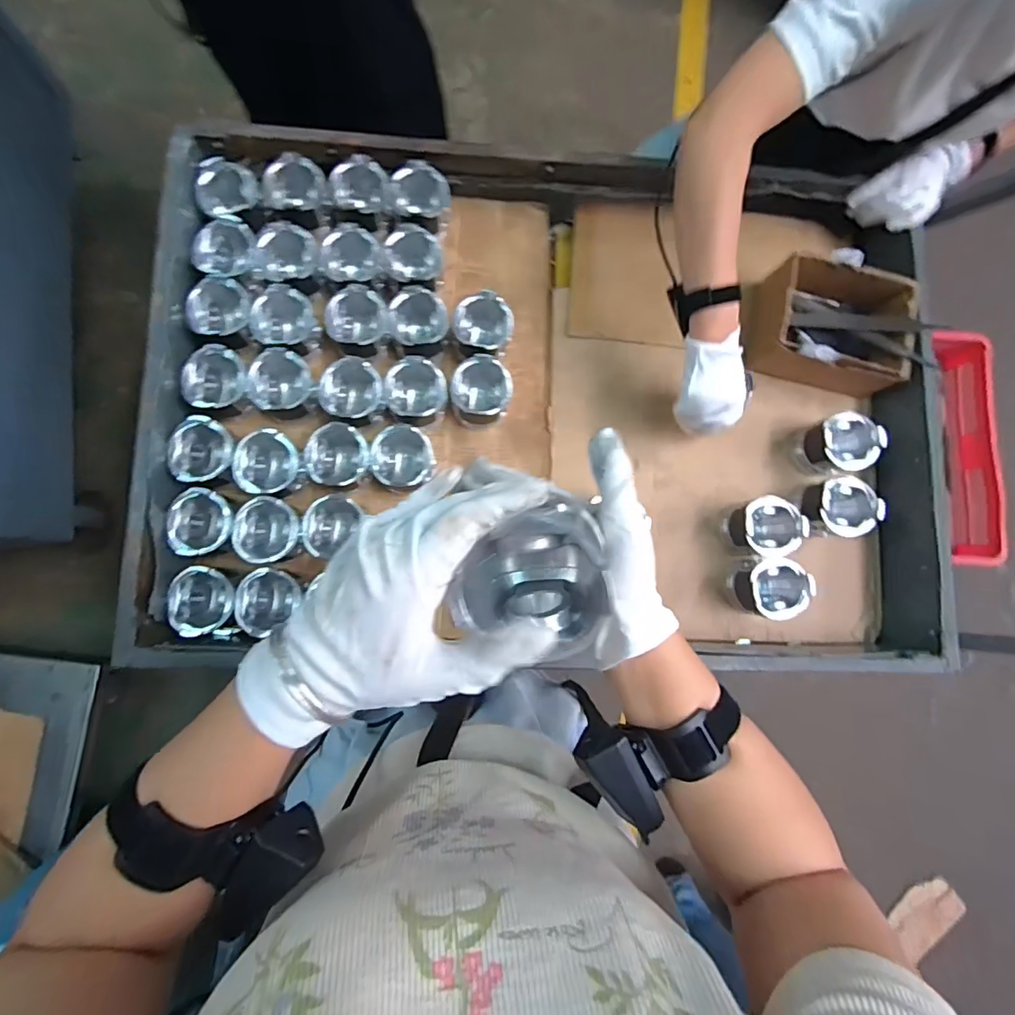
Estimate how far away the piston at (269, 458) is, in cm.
72.6
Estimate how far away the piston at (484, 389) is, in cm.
76.3
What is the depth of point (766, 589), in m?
0.731
